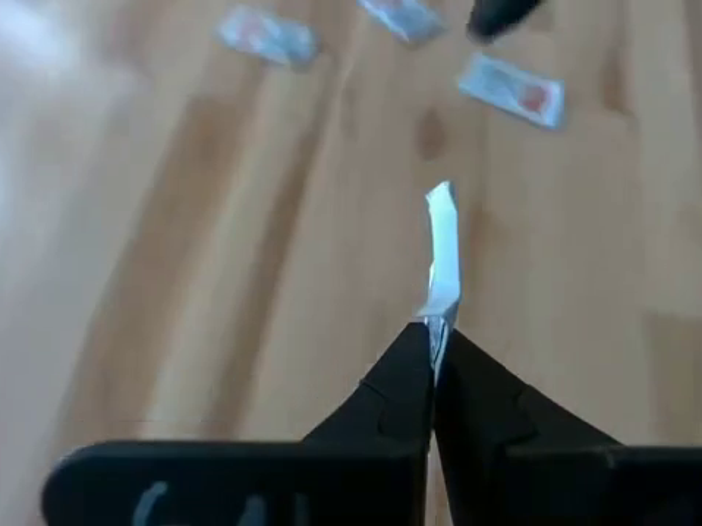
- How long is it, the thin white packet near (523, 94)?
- Approx. 7 cm.
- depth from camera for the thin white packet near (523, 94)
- Approx. 30 cm.
